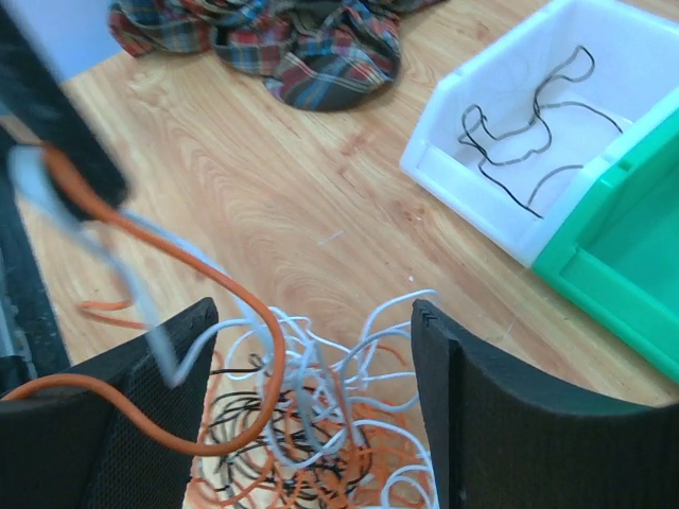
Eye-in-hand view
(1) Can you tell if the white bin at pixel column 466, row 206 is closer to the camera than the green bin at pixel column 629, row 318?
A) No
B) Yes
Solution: A)
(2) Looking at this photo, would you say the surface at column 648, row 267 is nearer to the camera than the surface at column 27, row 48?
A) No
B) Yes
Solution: A)
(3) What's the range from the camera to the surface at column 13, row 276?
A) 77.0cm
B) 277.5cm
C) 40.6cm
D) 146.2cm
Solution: C)
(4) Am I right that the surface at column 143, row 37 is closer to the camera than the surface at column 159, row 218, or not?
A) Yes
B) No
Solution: B)
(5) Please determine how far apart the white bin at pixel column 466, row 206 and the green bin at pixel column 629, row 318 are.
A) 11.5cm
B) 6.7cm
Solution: A)
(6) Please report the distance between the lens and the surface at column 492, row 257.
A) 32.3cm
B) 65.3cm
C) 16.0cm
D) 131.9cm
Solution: A)
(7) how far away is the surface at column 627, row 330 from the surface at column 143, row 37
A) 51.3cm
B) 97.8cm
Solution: A)
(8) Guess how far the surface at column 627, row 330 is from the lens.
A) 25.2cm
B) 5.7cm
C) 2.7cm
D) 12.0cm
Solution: A)
